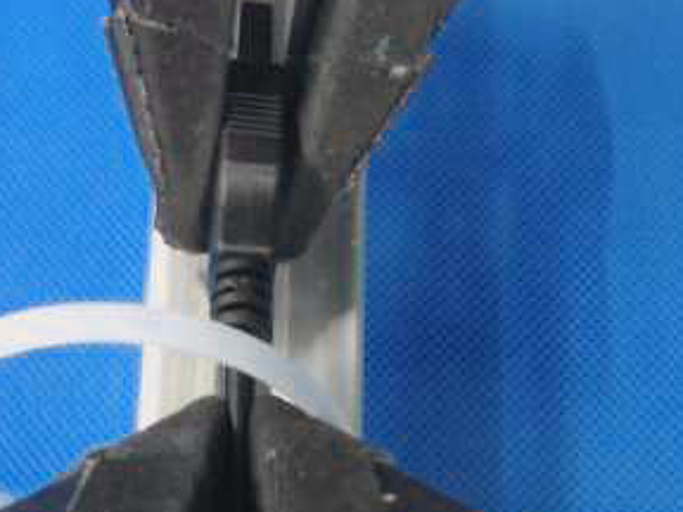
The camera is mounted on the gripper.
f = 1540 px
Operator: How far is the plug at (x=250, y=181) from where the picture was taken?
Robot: 0.148 m
